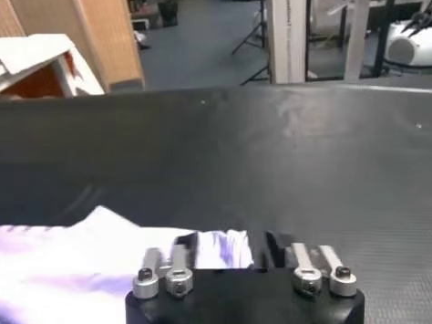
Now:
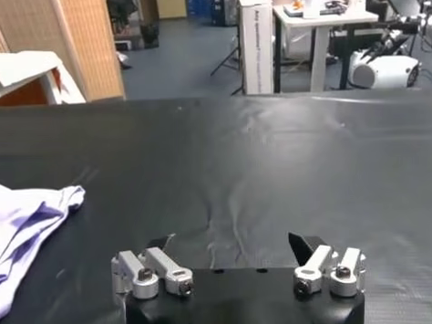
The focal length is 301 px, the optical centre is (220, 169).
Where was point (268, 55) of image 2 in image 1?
[300, 32]
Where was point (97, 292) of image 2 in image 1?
out of view
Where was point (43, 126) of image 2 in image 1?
[45, 125]
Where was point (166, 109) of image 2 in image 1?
[189, 102]
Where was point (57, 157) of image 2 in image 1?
[58, 168]
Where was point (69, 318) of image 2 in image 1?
out of view
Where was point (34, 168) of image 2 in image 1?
[29, 184]
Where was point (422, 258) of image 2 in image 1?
out of view
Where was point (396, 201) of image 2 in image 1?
out of view
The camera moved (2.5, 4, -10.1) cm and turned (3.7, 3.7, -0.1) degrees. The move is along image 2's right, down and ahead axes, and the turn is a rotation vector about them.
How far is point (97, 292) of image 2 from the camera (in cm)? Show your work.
Match in image 1: out of view, so can't triangulate
Depth by eye ≈ 25.3 cm
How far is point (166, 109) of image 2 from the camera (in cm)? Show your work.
Match in image 1: (189, 102)
Lens distortion: small
Corrected for the turn = (189, 102) rotated by (-3.7, -3.7, 0.1) degrees = (170, 122)
Shift in y = 122 − 109 = 13 px
Pixels from centre = 122 − 169 = -47 px
Depth = (focal length × move down − pixels from centre × move ahead) ÷ shift = (301 × 4 − (-47) × (-10.1)) ÷ 13 = (1204 − 474.7) ÷ 13 = 729.3 ÷ 13 = 56.1 cm
